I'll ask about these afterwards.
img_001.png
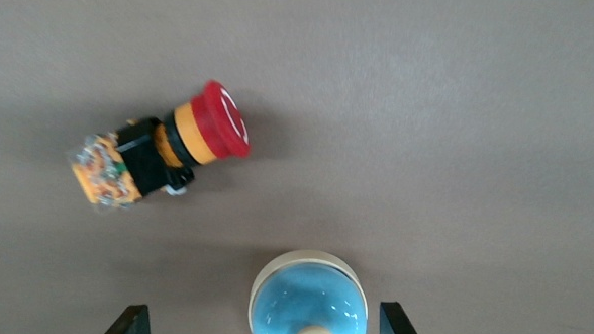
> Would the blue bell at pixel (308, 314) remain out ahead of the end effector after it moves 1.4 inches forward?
No.
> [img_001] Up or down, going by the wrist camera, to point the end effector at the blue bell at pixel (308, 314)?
Down.
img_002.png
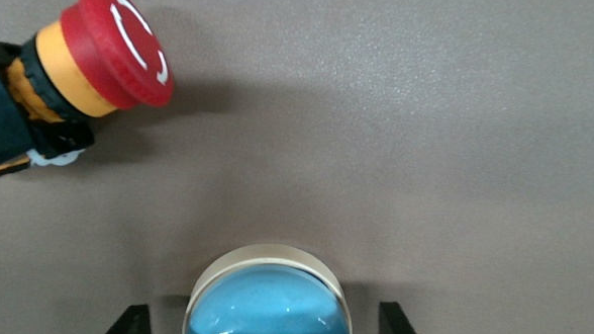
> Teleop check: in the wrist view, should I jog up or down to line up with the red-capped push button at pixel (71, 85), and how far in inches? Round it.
3 inches up.
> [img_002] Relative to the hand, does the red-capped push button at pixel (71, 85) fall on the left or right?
Left.
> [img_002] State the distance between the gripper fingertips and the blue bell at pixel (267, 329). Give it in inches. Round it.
2 inches.
